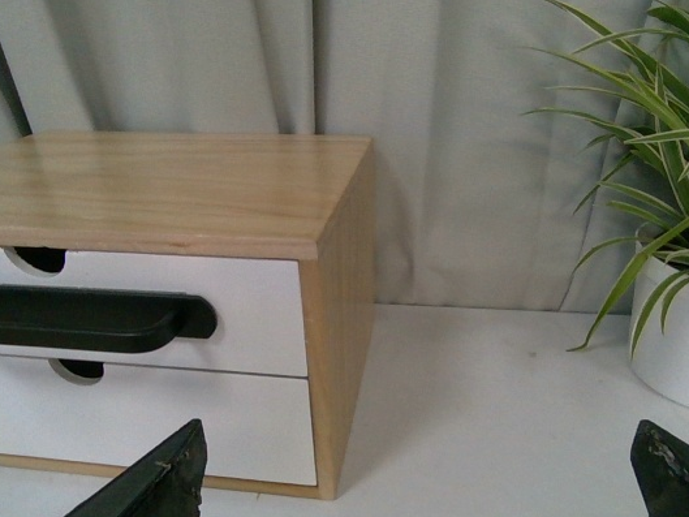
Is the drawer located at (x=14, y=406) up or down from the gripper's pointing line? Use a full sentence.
To aim directly at the drawer located at (x=14, y=406), the end effector must shift, in its own frame, down.

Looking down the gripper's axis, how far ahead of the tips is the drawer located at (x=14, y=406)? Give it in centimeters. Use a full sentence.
Measured along the approach axis, the fingertips are short of the drawer located at (x=14, y=406) by 21.5 centimeters.

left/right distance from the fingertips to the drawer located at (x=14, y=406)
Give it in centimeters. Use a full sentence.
I need to move sideways to line up with the drawer located at (x=14, y=406), and the move is 26.6 centimeters left.

